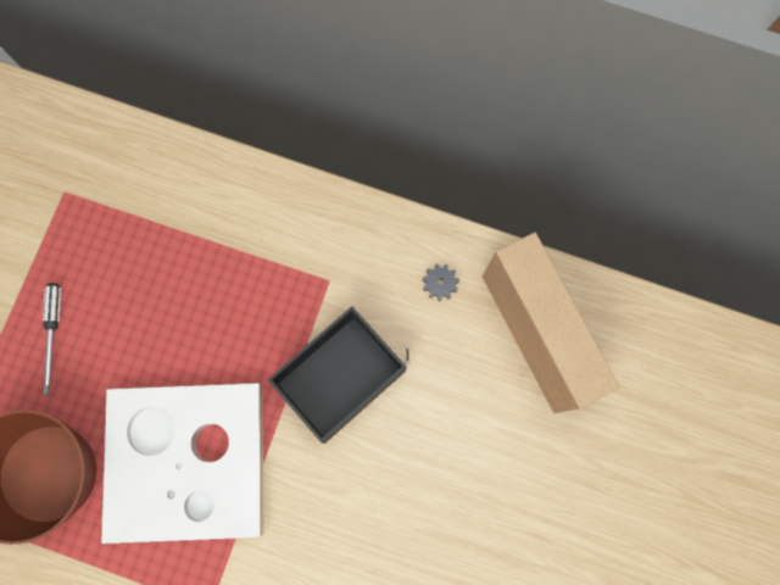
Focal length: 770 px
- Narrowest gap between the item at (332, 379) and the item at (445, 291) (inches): 3
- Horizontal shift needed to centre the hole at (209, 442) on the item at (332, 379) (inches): 6
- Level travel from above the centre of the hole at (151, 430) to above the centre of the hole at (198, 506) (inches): 4
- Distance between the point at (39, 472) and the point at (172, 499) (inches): 6
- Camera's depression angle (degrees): 79
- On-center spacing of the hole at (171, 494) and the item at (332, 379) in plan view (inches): 9
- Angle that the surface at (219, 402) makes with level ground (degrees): 0
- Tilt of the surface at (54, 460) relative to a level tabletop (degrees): 0
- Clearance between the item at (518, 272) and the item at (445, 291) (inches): 1
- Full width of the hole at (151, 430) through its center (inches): 2
